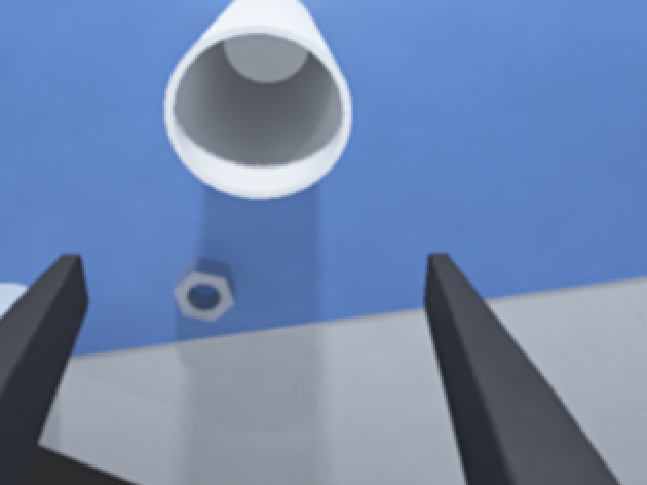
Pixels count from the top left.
Which is nearer to us in this shot, the cup located at <259, 99> or the nut located at <204, 301>?
Answer: The cup.
What's the range from the camera to the point at <105, 403>?
Answer: 491 mm.
distance camera the point at <185, 239>
Answer: 421 mm.
Along the viewing direction, how far away is the point at <103, 352>?
Answer: 465 mm.
Estimate the camera's range to the point at <278, 407>.
Answer: 498 mm.
Please compute the straight-line distance between the cup located at <259, 99> and the point at <103, 352>.
Answer: 214 mm.
